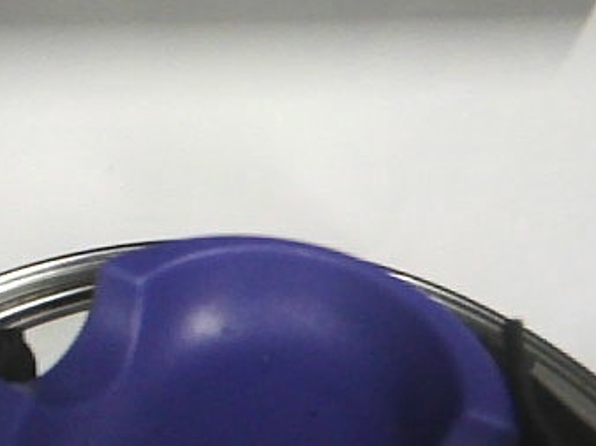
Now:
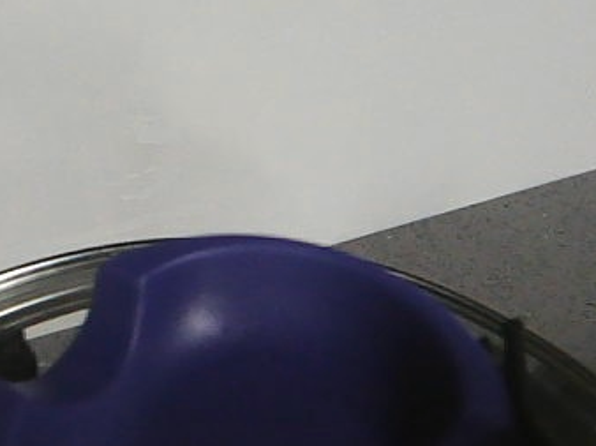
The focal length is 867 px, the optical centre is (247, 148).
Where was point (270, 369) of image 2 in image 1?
moved
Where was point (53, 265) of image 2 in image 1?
moved
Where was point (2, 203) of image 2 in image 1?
hidden
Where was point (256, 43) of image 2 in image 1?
[501, 210]
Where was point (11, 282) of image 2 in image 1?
moved
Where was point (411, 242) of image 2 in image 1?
out of view
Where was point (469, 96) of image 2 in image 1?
out of view
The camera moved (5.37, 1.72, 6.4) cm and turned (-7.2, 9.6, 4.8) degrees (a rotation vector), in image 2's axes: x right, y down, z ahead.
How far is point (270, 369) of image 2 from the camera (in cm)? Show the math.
In image 1: it moved, so can't triangulate
Depth ≈ 11.3 cm
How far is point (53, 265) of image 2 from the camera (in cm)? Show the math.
In image 1: it moved, so can't triangulate
Depth ≈ 17.7 cm
